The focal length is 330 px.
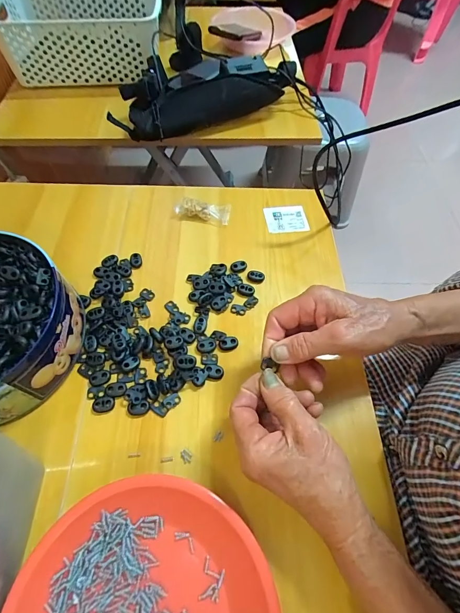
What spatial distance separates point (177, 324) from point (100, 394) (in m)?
0.11

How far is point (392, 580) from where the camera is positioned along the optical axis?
23.2 centimetres

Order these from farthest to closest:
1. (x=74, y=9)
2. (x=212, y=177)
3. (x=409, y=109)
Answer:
(x=409, y=109) > (x=212, y=177) > (x=74, y=9)

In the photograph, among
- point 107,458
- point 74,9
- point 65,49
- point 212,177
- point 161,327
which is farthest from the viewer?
point 212,177

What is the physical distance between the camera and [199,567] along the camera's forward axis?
10.95 inches

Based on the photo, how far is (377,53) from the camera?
47.60 inches

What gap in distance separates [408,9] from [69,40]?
223.6cm

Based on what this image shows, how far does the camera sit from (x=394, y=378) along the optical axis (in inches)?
15.36

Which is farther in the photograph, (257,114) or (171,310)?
(257,114)

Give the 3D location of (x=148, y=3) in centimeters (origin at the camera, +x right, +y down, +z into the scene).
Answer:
(-16.8, -62.3, 64.2)

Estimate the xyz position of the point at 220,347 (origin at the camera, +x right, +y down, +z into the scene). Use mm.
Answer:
(-12, 46, 371)

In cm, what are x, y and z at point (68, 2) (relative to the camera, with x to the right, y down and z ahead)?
(-32.9, -61.8, 62.9)

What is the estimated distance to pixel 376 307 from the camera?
0.928 ft

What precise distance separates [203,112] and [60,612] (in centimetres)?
64.0

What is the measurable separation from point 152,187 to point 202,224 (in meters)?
0.10

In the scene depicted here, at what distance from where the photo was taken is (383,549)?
0.24m

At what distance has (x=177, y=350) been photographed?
0.36 metres

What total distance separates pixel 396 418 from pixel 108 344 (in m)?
0.31

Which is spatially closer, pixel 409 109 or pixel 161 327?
pixel 161 327

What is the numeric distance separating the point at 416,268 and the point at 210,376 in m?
1.23

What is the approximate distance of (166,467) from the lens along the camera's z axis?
313mm

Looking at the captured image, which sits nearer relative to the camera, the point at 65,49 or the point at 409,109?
the point at 65,49

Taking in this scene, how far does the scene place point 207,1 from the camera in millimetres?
838
